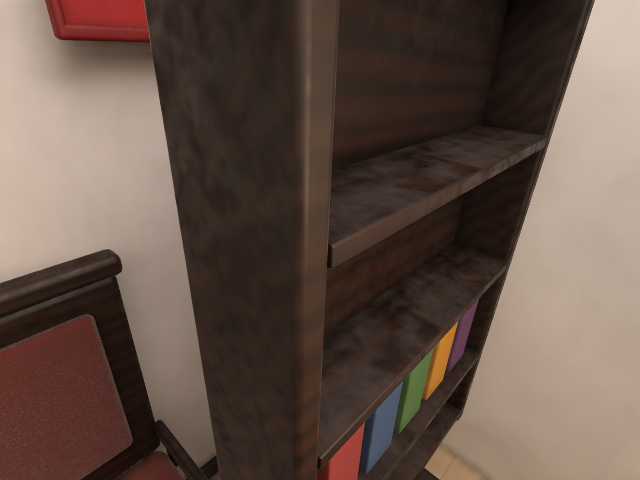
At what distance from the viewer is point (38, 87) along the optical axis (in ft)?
2.623

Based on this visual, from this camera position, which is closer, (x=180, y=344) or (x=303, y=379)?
(x=303, y=379)

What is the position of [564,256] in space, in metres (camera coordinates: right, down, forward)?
(0.799, 0.054, 1.214)

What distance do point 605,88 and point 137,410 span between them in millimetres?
1627

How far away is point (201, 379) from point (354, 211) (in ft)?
4.396

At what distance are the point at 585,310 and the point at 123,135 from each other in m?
1.493

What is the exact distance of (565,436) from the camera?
1.416m

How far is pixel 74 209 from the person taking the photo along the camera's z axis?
932mm

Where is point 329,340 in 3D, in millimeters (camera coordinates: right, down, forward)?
(16, 173, 640)

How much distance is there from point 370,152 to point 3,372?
890mm

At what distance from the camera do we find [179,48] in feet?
1.003

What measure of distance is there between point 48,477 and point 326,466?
841mm

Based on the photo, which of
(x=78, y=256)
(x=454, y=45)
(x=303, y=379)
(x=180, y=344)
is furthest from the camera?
(x=180, y=344)

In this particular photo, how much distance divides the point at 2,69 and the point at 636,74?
1.473 meters

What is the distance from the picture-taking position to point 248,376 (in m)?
0.426

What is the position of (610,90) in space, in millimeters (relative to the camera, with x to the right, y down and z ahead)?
(784, -404, 1003)

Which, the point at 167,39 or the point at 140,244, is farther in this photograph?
the point at 140,244

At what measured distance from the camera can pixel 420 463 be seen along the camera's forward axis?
3.286 feet

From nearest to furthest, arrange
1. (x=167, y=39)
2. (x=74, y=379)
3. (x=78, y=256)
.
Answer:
(x=167, y=39) < (x=74, y=379) < (x=78, y=256)

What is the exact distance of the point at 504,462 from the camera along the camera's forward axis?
165.2cm

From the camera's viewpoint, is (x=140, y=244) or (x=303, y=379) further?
(x=140, y=244)

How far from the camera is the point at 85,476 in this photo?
42.25 inches

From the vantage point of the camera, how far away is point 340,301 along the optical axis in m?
0.643
